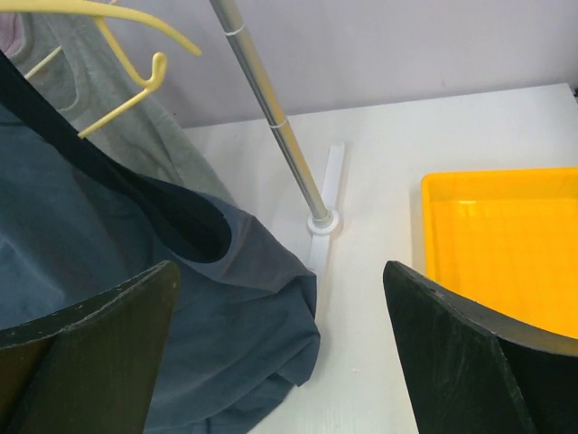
What's the straight distance from point (x=294, y=164) over to point (x=556, y=141)? In centimetres, please. Digits only.

47.7

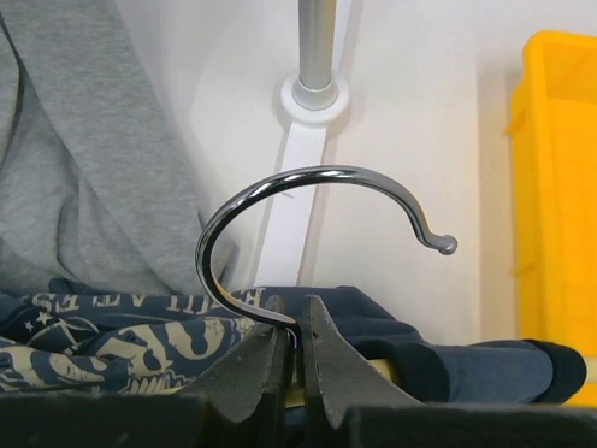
What's the straight distance from point (x=455, y=154) over to point (x=334, y=257)? In centimetres, please. Digits only.

13.9

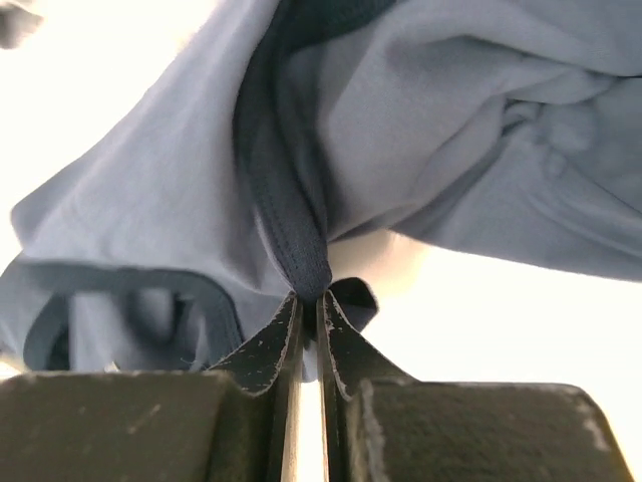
What's the straight distance from point (x=266, y=379) over to point (x=587, y=39)? In centimetres, please. Digits only.

14.6

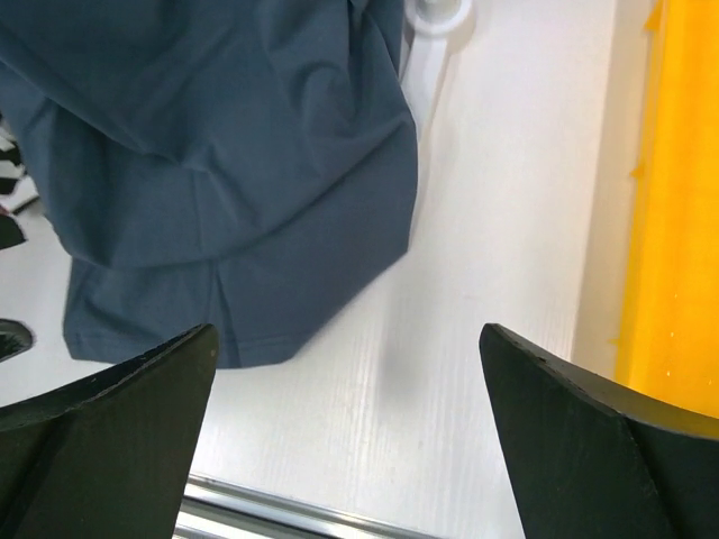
What's the straight distance from point (x=23, y=66) over to point (x=38, y=364)? In centimetres, please. Digits only.

26.5

